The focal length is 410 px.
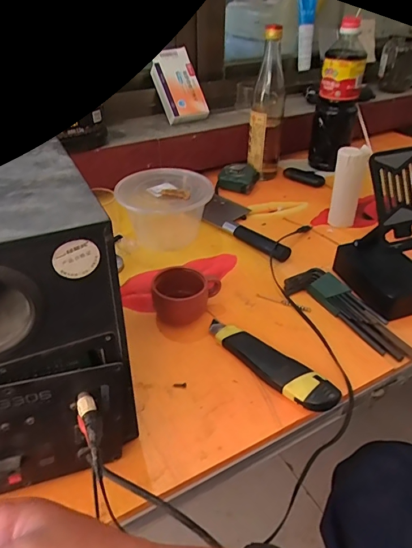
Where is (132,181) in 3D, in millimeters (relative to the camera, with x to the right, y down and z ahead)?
(-109, -138, 617)

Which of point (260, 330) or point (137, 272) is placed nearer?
point (260, 330)

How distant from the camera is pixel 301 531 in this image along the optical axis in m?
0.789

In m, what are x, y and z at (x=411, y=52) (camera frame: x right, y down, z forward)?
(0.458, -0.494, 0.925)

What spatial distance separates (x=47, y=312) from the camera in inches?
10.18

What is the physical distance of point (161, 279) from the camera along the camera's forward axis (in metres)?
0.504

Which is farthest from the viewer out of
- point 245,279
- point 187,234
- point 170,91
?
point 170,91

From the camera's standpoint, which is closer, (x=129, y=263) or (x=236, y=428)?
(x=236, y=428)

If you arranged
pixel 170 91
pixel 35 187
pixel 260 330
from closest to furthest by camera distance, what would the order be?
pixel 35 187 → pixel 260 330 → pixel 170 91

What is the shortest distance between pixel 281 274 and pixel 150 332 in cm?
19.8

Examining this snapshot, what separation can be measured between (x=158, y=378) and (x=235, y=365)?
8.2 centimetres

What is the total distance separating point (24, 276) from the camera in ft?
0.784

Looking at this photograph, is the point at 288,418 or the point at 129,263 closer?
the point at 288,418

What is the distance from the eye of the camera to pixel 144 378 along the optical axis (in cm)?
42.5

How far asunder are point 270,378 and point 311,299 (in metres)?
0.137

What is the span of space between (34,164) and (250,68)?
2.358ft

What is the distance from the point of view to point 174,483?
34.0 cm

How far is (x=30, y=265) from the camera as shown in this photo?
238 millimetres

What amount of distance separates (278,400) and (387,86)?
923 millimetres

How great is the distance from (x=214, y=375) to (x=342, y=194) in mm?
373

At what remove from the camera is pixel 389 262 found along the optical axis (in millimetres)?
508

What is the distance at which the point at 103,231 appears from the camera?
0.809 feet

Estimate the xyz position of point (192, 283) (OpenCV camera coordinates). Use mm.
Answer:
(-16, 11, 504)
